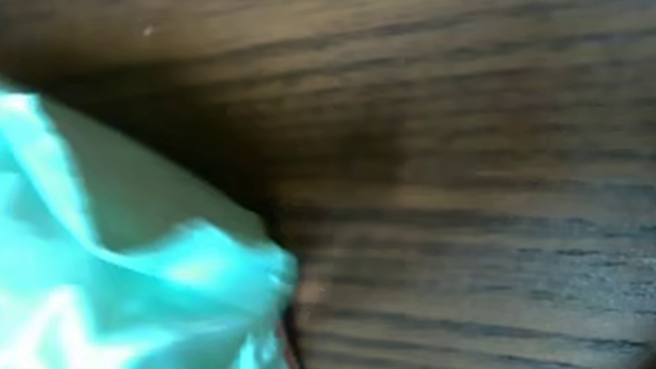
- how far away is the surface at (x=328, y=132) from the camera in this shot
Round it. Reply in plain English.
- The z-distance from the camera to the surface at (x=328, y=132) is 9 cm.
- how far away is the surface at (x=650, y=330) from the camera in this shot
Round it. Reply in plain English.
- The z-distance from the camera to the surface at (x=650, y=330) is 8 cm.
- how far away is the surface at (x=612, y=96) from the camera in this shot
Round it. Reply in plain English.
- The z-distance from the camera to the surface at (x=612, y=96) is 7 cm.
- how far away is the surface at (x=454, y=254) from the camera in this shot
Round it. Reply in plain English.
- The z-distance from the camera to the surface at (x=454, y=254) is 9 cm.
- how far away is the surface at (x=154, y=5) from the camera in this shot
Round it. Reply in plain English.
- The z-distance from the camera to the surface at (x=154, y=5) is 9 cm.
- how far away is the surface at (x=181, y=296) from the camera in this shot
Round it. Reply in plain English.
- The z-distance from the camera to the surface at (x=181, y=296) is 8 cm.
